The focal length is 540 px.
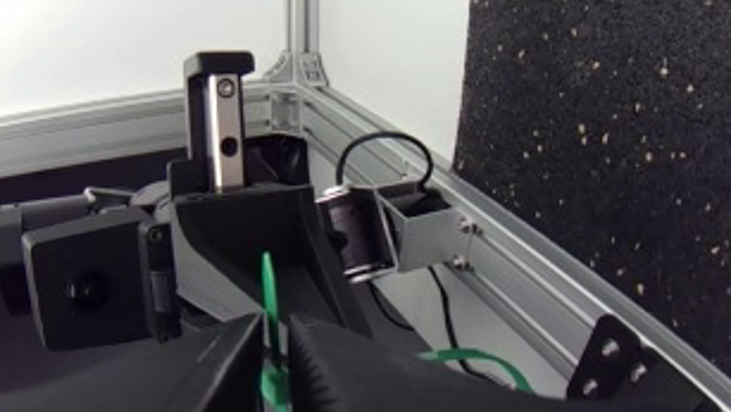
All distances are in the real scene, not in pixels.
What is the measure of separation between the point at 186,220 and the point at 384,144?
448mm

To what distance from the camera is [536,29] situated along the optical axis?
388 mm

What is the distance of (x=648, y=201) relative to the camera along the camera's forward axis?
0.33m

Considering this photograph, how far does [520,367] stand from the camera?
1.642 feet

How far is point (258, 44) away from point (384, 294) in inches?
15.99

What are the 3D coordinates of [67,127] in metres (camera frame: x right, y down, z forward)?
(-0.398, -0.105, 0.646)

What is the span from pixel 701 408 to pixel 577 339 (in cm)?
12.3

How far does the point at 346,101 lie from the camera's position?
2.326 feet

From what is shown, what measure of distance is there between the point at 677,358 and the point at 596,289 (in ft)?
0.28

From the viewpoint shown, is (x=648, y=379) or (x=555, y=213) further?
(x=555, y=213)

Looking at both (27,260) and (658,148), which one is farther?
(658,148)

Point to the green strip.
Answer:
(270, 289)

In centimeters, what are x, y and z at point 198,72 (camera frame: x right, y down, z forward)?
(-5.5, -4.5, 17.1)

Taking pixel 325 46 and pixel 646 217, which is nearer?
pixel 646 217

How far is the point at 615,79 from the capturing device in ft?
1.10

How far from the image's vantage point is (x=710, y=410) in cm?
26.9

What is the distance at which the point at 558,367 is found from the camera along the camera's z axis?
0.40 m

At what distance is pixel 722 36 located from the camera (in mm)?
254
